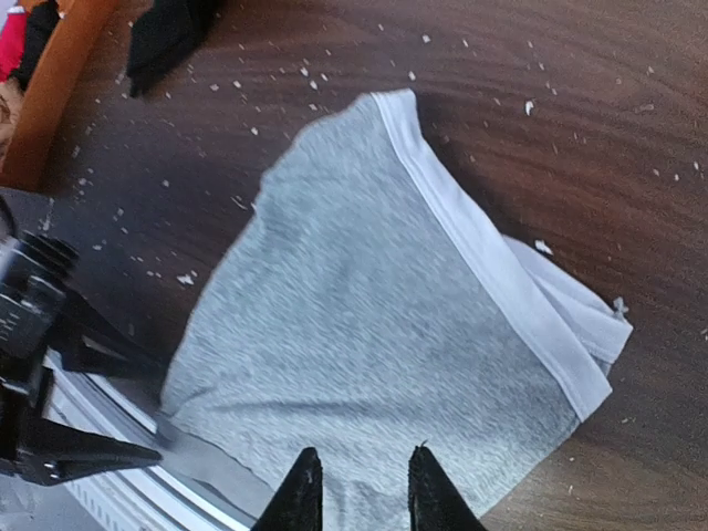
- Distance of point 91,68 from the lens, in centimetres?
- The camera is 27.1cm from point 91,68.
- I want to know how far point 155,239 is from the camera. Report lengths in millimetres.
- That's 220mm.
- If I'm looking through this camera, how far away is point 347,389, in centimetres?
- I'd estimate 16.7cm.
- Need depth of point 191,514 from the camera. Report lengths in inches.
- It's about 8.0in away.
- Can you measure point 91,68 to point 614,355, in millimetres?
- Roughly 464mm in a straight line.
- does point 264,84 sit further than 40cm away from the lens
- no
